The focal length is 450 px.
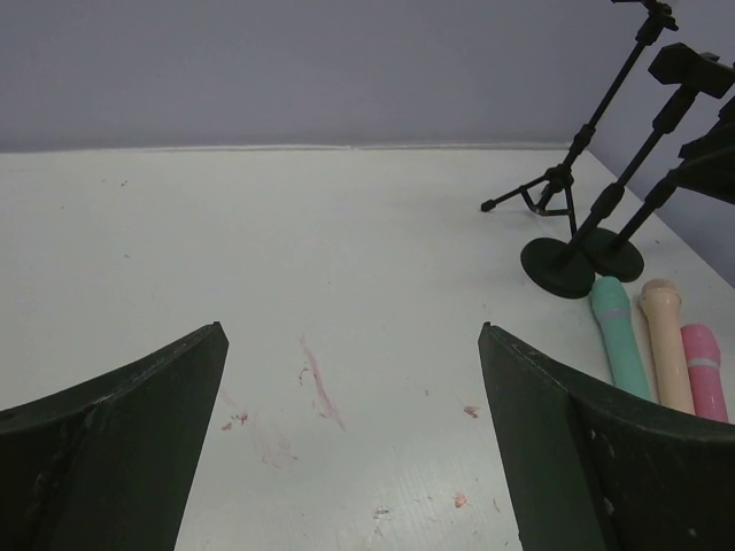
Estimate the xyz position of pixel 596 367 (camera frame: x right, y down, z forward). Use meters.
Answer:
(0.276, 0.106, 0.545)

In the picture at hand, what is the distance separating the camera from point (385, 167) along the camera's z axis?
0.735 metres

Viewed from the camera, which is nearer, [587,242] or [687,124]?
[587,242]

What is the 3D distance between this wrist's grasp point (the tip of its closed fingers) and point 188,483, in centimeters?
6.3

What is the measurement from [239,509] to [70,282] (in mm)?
292

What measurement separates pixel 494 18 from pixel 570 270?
402 mm

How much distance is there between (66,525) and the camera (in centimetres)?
7.3

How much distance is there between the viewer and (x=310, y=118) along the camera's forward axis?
2.300ft

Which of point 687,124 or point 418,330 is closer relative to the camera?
point 418,330

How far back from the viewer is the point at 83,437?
77 millimetres

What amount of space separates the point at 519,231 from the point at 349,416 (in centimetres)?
42.1

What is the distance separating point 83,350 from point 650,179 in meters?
0.969

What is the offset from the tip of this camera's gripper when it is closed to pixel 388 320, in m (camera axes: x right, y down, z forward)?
(0.027, 0.027, 0.373)

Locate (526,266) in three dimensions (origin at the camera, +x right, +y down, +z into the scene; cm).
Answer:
(22.1, -2.0, 63.6)

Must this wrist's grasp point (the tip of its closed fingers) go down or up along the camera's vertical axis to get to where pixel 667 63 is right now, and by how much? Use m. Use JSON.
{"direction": "up", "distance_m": 0.232}

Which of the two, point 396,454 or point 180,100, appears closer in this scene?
point 396,454

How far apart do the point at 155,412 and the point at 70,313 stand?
0.416 meters

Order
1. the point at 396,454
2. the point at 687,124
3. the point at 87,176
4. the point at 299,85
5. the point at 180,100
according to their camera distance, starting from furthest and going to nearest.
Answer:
the point at 687,124
the point at 299,85
the point at 180,100
the point at 87,176
the point at 396,454

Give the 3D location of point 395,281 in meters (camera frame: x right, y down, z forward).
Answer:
(0.032, 0.001, 0.566)

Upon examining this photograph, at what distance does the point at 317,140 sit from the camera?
734 mm

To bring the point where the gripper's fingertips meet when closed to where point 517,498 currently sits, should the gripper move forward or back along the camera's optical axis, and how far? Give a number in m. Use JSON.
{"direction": "back", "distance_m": 0.035}

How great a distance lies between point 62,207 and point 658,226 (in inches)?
36.59

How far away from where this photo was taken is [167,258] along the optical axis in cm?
50.9

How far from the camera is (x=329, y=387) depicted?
44.9 cm

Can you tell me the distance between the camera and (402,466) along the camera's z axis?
41.2 cm

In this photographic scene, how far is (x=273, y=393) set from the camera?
0.431 meters

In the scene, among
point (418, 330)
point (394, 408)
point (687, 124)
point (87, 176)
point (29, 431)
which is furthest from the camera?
point (687, 124)
